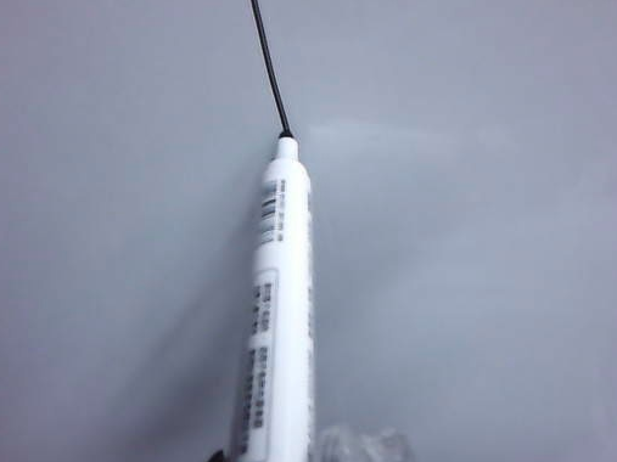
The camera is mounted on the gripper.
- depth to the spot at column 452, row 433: 181 millimeters
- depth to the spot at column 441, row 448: 183 millimeters
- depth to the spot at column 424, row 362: 175 millimeters
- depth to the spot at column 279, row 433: 91 millimeters
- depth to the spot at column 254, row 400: 96 millimeters
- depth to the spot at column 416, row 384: 178 millimeters
